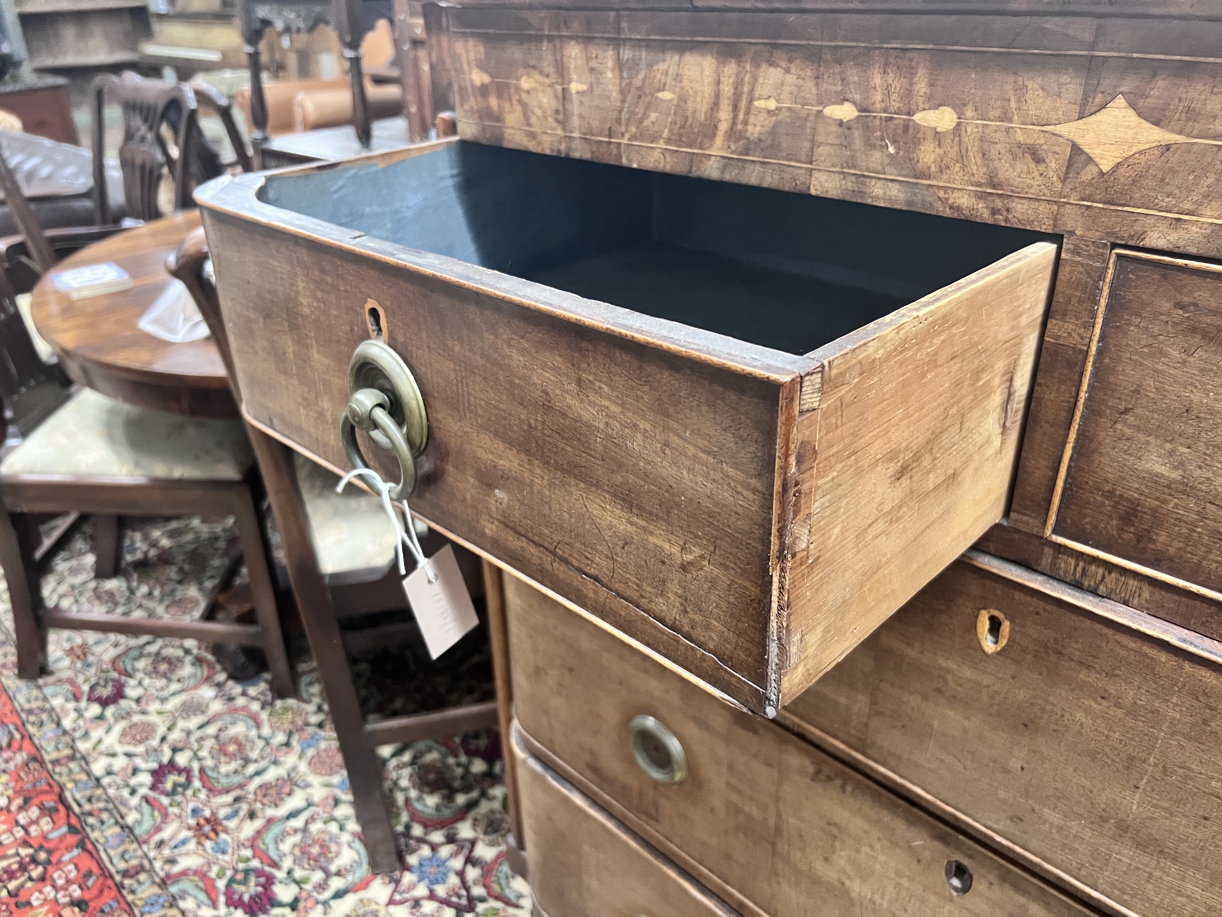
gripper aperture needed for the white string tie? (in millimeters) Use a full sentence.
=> The white string tie is roughly 12 millimetres across.
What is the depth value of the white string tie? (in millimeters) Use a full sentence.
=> Looking through the camera, the white string tie is about 602 millimetres away.
